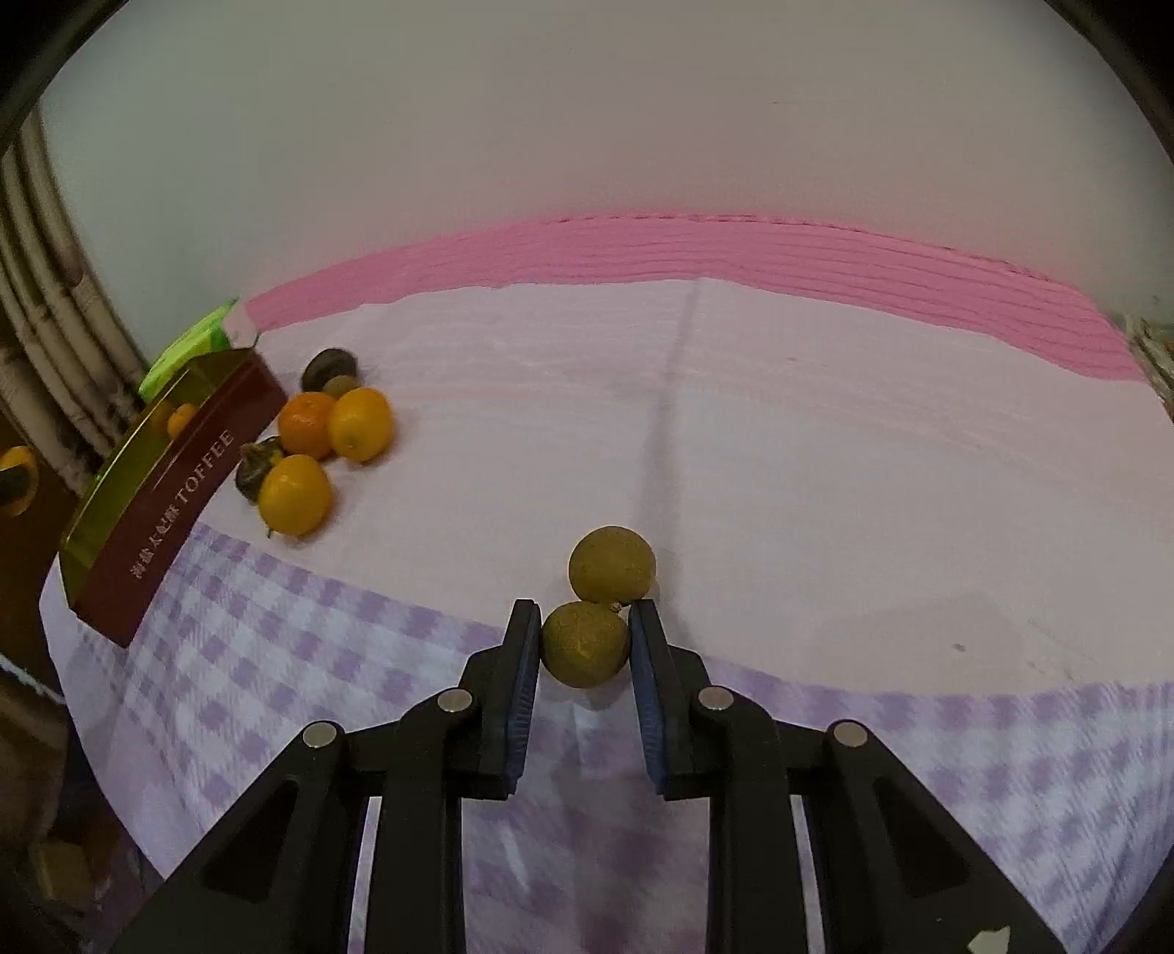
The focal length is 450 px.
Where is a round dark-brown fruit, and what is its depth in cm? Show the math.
Position in the image: (613, 561)
Edges: (569, 565), (654, 565)
Size in the image = 654 − 569 = 85 px
True size ≈ 2.4 cm
Depth = focal length × true size / size in the image = 450 × 2.4 / 85 = 12.7 cm
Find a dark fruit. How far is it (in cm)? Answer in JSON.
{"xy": [332, 362], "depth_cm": 25.1}
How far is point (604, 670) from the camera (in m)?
0.108
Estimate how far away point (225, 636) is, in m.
0.165
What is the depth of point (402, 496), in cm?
20.1
